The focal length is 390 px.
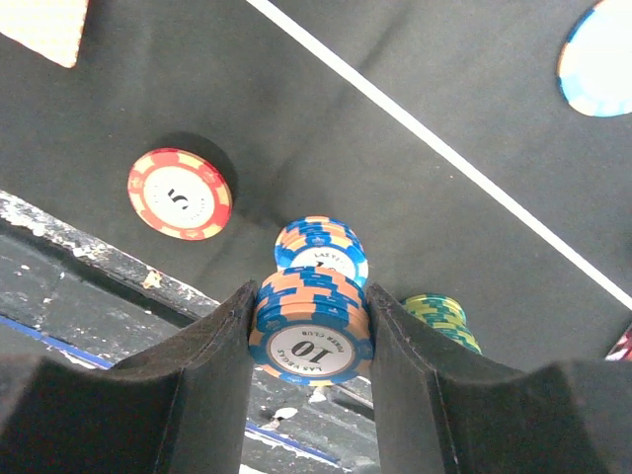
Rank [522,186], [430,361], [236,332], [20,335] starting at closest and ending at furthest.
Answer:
[430,361] → [236,332] → [522,186] → [20,335]

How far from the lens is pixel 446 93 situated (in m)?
0.14

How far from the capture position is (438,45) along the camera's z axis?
0.422 feet

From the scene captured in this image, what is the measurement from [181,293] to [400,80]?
0.17m

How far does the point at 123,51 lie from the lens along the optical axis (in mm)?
135

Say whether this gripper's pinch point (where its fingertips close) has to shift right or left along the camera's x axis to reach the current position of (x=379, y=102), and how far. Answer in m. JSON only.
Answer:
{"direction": "right", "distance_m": 0.024}

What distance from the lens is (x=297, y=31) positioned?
0.13 meters

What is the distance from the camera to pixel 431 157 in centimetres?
15.2

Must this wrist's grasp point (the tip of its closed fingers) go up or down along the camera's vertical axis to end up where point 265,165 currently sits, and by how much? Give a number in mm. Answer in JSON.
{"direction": "up", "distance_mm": 51}

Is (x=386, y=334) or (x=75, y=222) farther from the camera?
(x=75, y=222)

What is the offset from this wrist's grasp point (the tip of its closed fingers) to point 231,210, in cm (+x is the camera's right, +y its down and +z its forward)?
(-3.4, -3.2, 1.2)

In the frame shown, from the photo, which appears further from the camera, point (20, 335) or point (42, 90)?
point (20, 335)

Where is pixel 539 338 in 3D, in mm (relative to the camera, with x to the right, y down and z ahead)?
(122, 53, 209)

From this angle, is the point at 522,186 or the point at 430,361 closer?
the point at 430,361

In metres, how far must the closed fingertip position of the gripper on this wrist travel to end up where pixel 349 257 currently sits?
0.02

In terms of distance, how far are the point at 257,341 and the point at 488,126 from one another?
0.371 ft

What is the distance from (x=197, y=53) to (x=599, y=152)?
0.15 meters

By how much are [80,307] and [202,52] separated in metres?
0.17

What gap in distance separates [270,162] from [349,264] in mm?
53

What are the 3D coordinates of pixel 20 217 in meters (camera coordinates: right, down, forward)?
(-0.155, -0.012, 0.200)

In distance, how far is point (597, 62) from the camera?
0.13 m

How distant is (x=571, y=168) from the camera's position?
15.1 centimetres

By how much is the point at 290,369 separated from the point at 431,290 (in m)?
0.10

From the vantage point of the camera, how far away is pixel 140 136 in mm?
154

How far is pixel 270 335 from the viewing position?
0.379 ft

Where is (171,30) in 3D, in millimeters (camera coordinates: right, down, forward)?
(-49, -72, 130)

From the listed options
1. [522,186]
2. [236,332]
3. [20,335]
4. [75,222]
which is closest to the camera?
[236,332]
